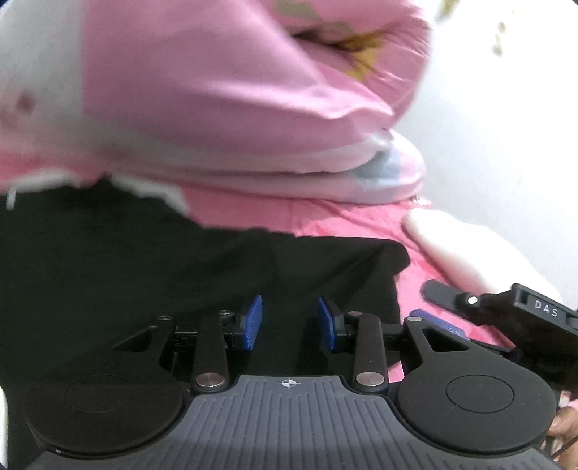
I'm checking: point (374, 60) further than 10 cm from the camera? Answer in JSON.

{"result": true}

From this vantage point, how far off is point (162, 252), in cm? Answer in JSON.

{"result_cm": 16.2}

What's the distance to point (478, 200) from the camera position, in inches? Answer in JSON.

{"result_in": 38.2}

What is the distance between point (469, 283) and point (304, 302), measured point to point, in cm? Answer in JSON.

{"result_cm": 22.2}

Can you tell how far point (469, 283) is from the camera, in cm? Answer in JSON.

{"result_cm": 26.5}

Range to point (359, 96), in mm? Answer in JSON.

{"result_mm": 231}

